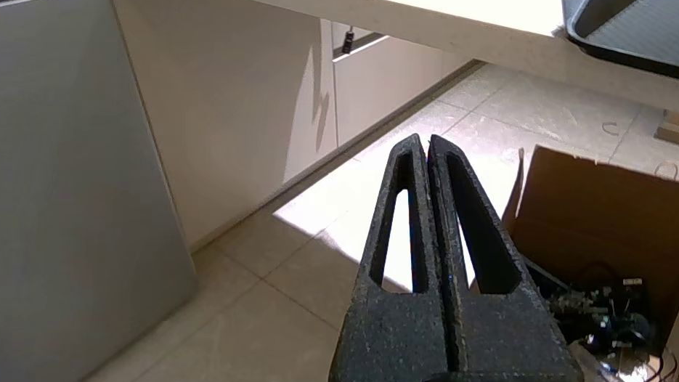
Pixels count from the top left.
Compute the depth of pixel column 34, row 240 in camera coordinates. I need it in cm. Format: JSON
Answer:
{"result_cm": 88.8}
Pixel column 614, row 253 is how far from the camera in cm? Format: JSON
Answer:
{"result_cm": 105.5}
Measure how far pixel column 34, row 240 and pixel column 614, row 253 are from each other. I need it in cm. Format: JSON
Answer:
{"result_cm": 118.7}
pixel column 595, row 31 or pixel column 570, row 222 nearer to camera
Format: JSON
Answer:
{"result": "pixel column 595, row 31"}
